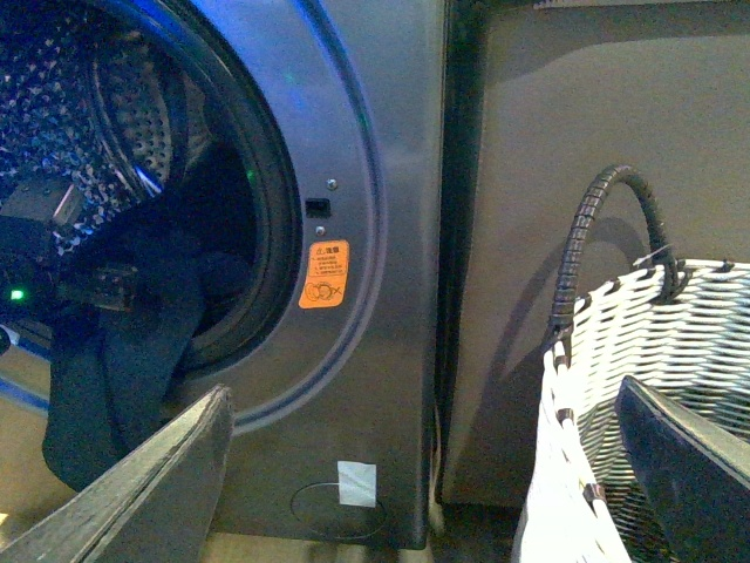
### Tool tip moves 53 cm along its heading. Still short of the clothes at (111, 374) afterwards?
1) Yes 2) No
2) No

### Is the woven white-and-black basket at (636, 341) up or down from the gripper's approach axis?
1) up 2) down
2) down

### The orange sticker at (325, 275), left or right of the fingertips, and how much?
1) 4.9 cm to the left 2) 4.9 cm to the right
1) 4.9 cm to the left

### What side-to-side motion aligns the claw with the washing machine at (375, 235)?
0.9 cm to the left

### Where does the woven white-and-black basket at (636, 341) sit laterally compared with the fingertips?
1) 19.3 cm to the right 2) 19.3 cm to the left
1) 19.3 cm to the right

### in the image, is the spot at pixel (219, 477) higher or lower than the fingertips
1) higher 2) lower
2) lower

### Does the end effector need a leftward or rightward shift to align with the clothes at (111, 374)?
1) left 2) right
1) left

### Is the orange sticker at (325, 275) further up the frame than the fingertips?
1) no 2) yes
2) yes

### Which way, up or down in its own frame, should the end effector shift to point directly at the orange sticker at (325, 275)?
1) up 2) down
2) down

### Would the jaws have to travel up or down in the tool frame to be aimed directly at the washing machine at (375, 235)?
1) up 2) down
2) down

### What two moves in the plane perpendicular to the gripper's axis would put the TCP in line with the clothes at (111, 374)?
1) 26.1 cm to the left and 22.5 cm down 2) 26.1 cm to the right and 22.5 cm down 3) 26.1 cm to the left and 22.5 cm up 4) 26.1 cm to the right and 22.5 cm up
1) 26.1 cm to the left and 22.5 cm down

